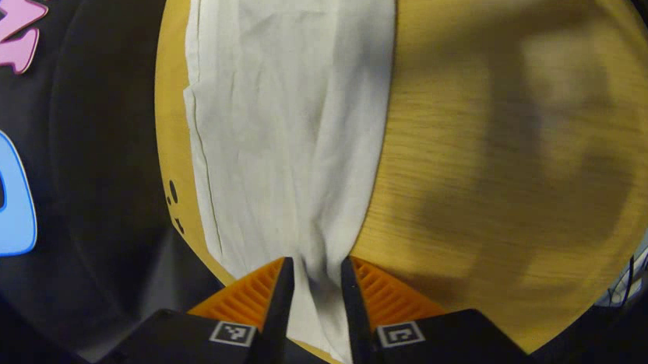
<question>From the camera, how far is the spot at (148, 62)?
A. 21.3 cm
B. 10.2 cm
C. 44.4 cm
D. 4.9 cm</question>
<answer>C</answer>
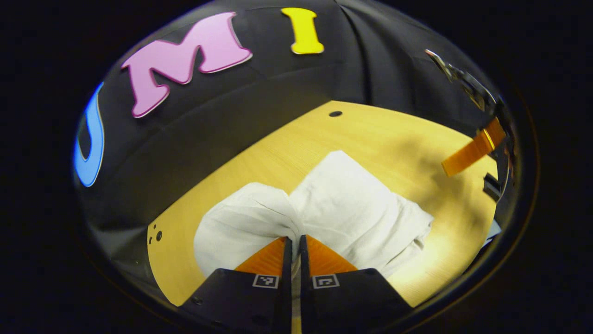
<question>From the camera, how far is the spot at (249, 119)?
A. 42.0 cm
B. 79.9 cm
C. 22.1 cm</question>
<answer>A</answer>
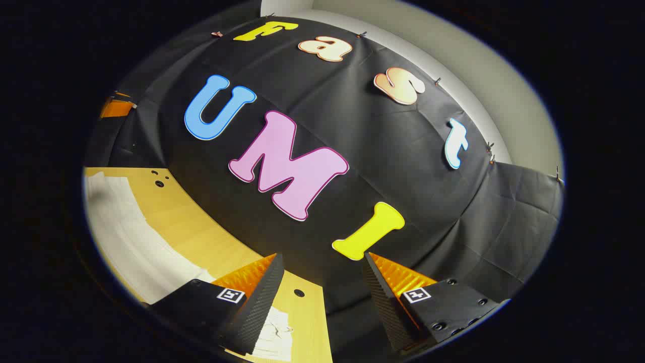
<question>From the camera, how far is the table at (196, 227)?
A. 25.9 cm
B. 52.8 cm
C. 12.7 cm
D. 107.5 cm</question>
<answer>B</answer>
